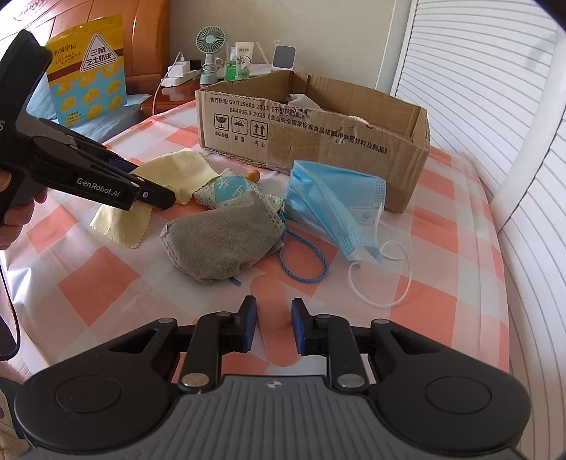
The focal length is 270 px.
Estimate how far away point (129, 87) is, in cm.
71.1
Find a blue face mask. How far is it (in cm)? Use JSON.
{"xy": [333, 200], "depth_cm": 16.8}
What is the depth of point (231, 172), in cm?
23.5
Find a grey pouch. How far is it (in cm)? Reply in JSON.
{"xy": [211, 245], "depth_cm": 17.6}
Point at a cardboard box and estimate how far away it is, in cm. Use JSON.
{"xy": [368, 131], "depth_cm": 20.1}
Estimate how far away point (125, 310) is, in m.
0.151
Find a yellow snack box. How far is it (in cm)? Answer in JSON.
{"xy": [85, 72], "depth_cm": 46.9}
